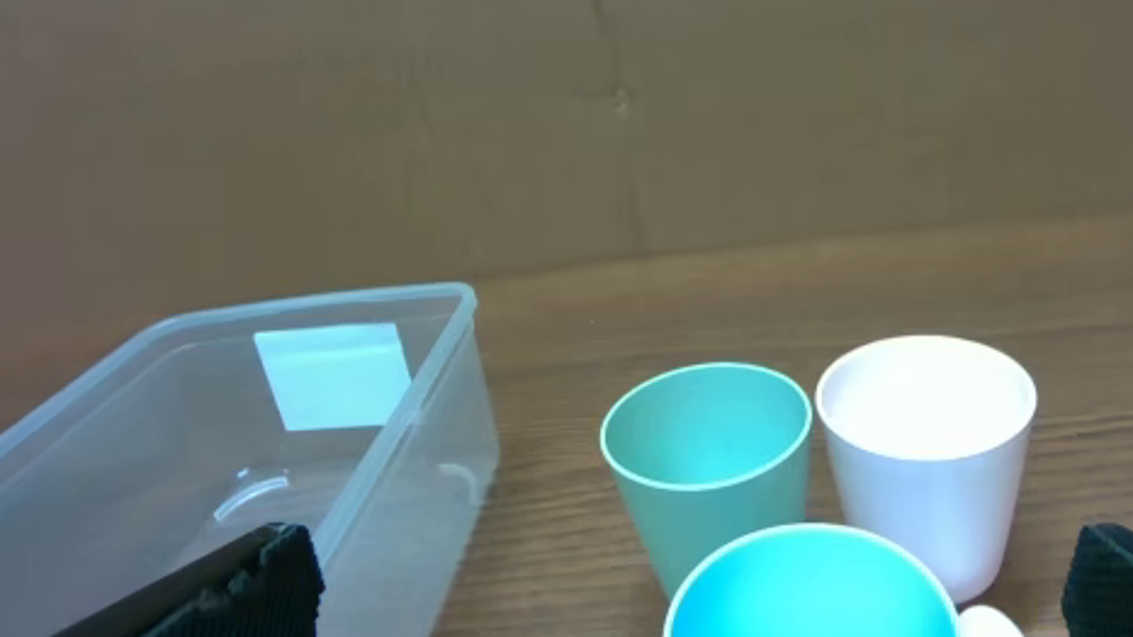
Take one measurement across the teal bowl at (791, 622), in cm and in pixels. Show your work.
Real size ≈ 7.6 cm
Edge pixels: (667, 622), (956, 622)
Size in pixels = 956 - 667 = 289 px
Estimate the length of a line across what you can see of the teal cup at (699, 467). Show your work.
Real size ≈ 7.7 cm
Edge pixels: (625, 505), (810, 412)
Size in pixels = √((810 - 625)² + (505 - 412)²) = 207 px
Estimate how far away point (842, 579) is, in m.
0.235
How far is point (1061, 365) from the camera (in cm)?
42.4
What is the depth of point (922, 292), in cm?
51.9
